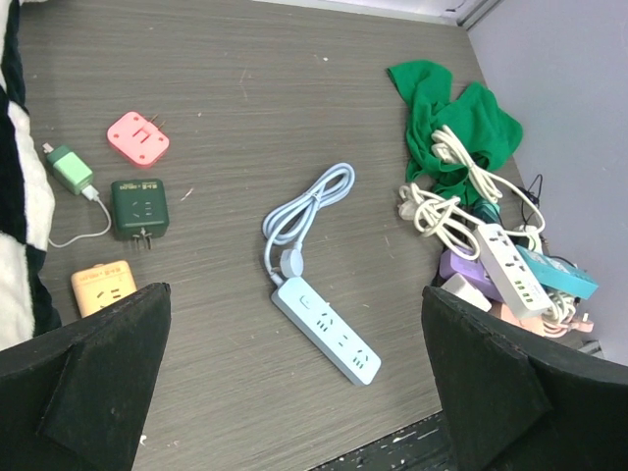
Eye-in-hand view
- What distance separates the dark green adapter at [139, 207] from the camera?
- 46.7 centimetres
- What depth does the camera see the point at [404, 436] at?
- 59.2 centimetres
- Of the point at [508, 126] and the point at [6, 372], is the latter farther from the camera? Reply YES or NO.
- NO
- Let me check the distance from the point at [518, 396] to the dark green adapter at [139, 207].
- 45.4 centimetres
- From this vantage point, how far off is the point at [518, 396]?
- 8.3 centimetres
